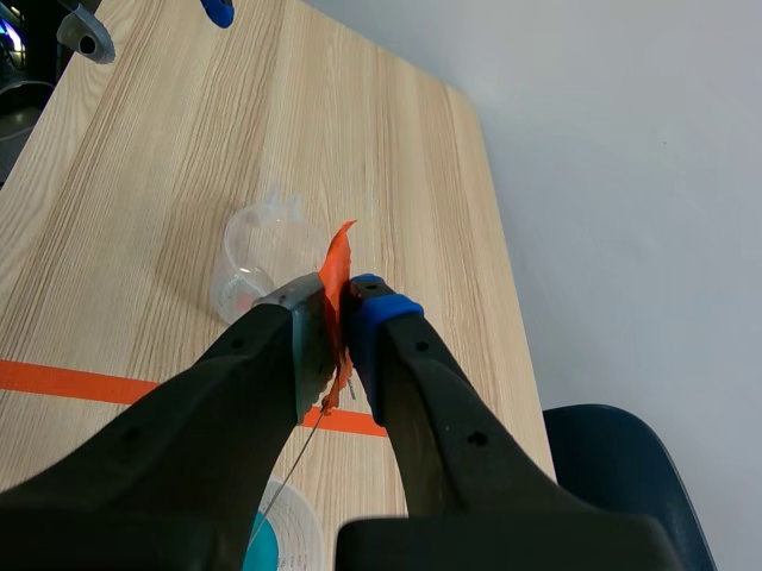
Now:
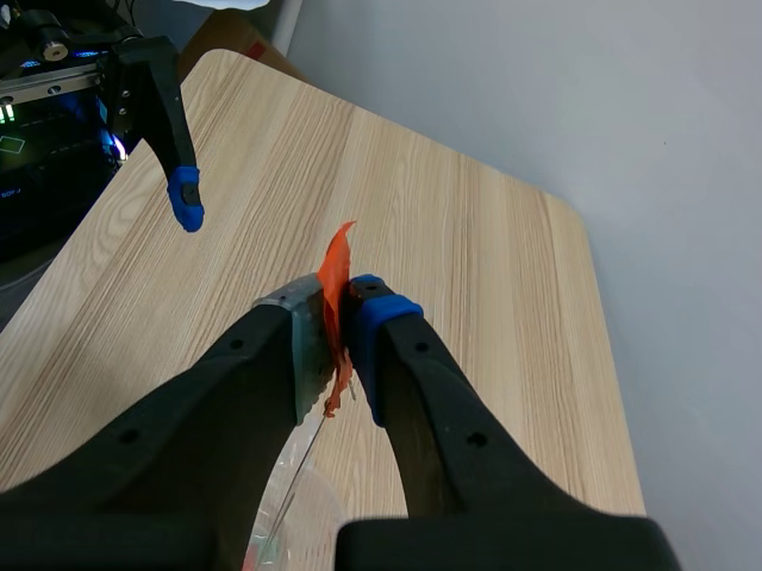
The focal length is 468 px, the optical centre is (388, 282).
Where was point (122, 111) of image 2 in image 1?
out of view
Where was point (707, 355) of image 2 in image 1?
[566, 215]
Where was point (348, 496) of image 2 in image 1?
[316, 271]
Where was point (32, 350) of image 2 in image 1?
[57, 153]
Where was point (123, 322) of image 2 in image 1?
[125, 141]
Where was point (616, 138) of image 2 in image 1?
[501, 36]
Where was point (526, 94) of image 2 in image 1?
out of view
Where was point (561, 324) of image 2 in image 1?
[460, 179]
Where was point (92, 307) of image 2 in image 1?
[97, 127]
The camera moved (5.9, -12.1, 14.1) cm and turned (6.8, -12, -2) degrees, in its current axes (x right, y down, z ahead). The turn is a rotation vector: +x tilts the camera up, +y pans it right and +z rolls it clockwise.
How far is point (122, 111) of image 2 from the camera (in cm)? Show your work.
Match in image 1: out of view, so can't triangulate
Depth ≈ 23.4 cm
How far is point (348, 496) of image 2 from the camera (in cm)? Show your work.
Match in image 1: (316, 271)
Lens distortion: small
With the camera's turn undone = (316, 271) rotated by (-6.8, 12, 2) degrees = (414, 326)
Disparity in y = 326 − 496 = -170 px
Pixels from centre = 326 − 282 = 44 px
Depth = (focal length × move down − pixels from centre × move ahead) ÷ disparity = (468 × (-12.1) − 44 × 14.1) ÷ (-170) = (-5662.8 − 620.4) ÷ (-170) = -6283.2 ÷ (-170) = 37.0 cm
